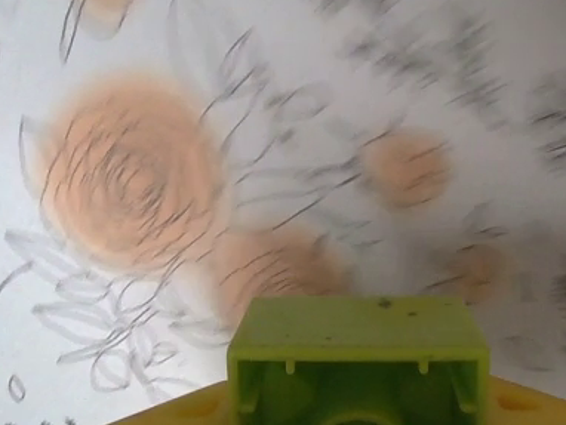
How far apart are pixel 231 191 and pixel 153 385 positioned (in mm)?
47

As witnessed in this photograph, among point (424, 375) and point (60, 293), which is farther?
point (60, 293)

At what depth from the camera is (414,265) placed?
123mm

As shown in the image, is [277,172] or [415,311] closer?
[415,311]

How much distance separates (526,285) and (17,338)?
0.370 ft

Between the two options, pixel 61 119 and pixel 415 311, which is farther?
pixel 61 119

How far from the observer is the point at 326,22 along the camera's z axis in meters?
0.119

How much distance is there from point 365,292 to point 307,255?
1.5cm

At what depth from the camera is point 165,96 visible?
4.94 inches

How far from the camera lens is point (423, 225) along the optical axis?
122mm

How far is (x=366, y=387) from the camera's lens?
78 millimetres

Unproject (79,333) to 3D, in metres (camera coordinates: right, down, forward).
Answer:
(-0.044, 0.027, 0.134)

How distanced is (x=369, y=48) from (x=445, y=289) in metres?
0.054

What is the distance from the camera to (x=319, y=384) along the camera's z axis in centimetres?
8.1

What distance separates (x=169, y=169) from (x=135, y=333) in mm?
37

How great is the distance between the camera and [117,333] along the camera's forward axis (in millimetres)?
133

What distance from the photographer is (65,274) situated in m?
0.133

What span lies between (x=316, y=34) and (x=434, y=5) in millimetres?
26

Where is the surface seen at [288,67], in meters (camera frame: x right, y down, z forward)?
(0.001, -0.031, 0.122)

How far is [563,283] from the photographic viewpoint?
0.120 meters

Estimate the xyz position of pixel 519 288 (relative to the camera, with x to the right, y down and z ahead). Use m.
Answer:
(0.051, 0.016, 0.121)
